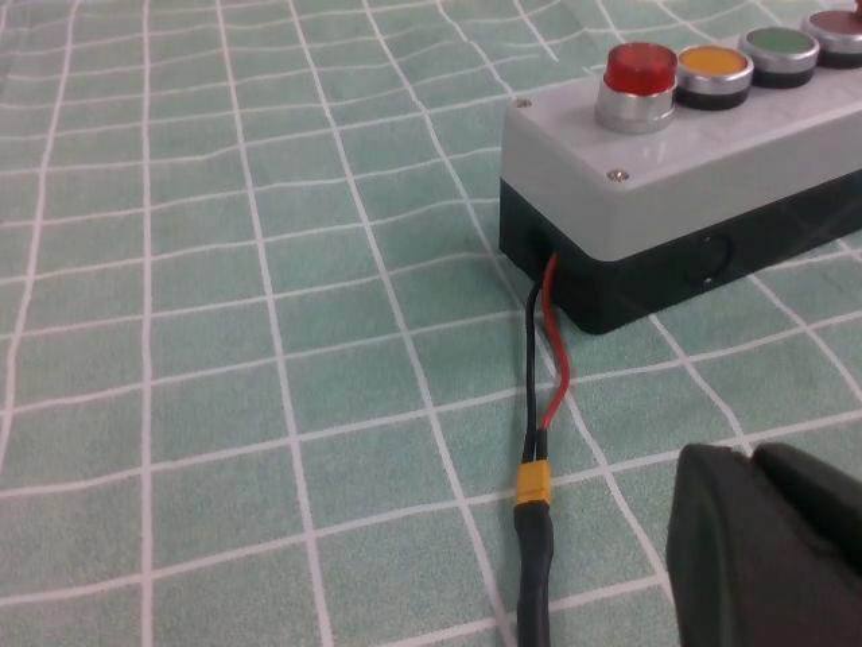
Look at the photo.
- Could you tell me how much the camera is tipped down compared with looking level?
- 43 deg.
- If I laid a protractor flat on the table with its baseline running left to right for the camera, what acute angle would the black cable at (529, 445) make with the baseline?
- 83 deg.
